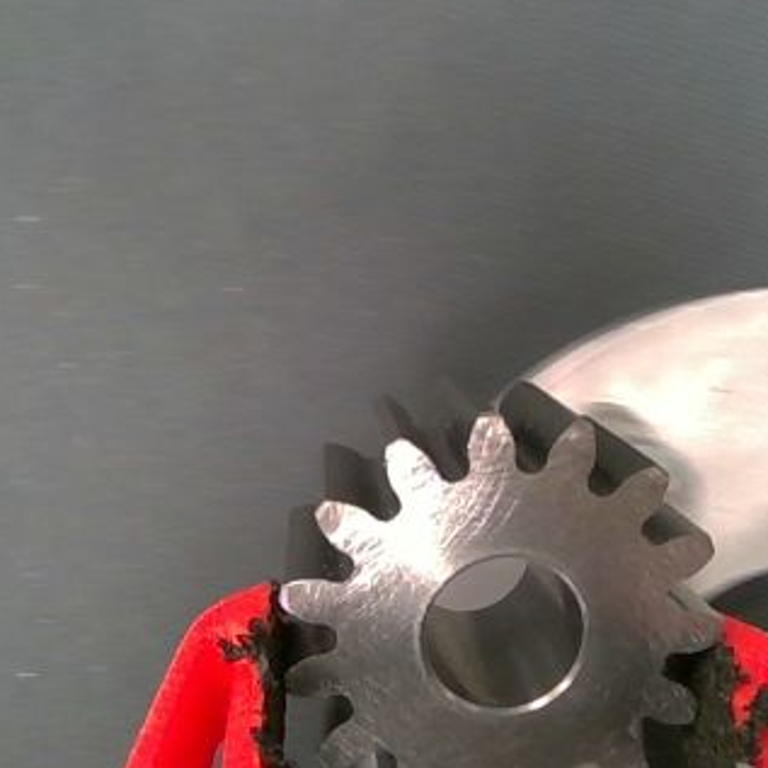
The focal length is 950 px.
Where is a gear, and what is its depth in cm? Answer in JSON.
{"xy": [526, 485], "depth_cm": 8.2}
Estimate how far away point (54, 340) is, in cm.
14.4
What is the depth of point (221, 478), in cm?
14.7
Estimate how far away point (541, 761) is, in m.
0.088
